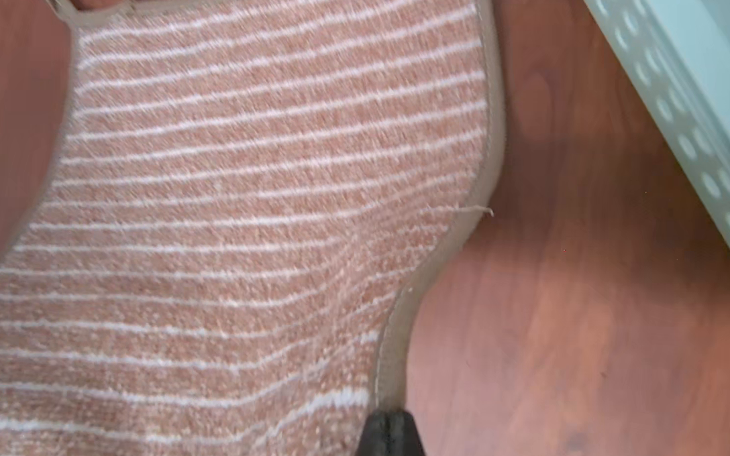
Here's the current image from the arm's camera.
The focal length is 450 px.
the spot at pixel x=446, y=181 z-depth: 19 centimetres.
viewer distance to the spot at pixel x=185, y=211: 24 centimetres.
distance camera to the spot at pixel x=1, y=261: 27 centimetres.
